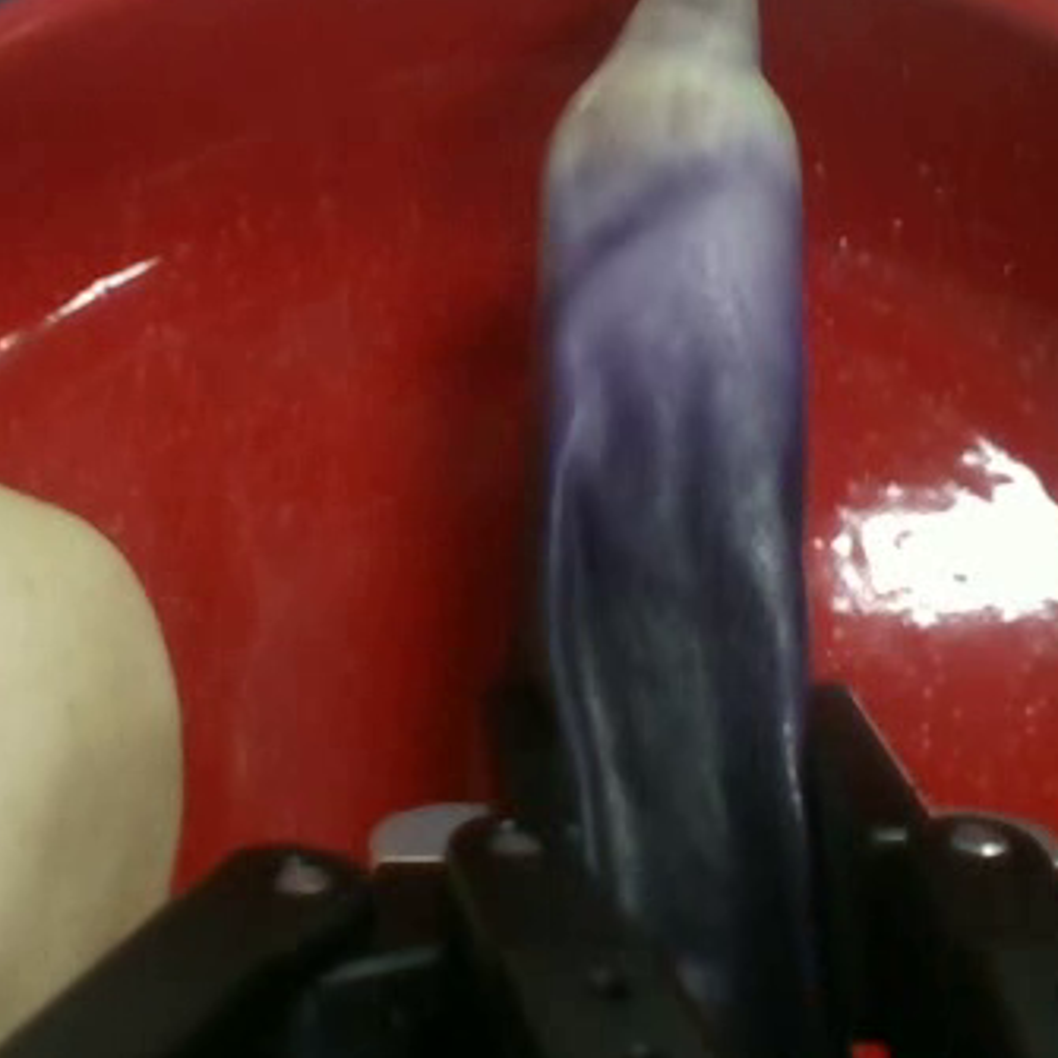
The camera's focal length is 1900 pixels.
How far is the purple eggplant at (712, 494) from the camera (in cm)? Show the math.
Real size ≈ 2.4 cm
Edges: (545, 500), (804, 491)
Apparent size = √((804 - 545)² + (500 - 491)²) = 259 px
Distance from the camera = focal length × real size / apparent size = 1900 × 2.4 / 259 = 17.6 cm
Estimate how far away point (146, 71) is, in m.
0.240
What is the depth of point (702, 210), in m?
0.179
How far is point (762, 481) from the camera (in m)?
0.173
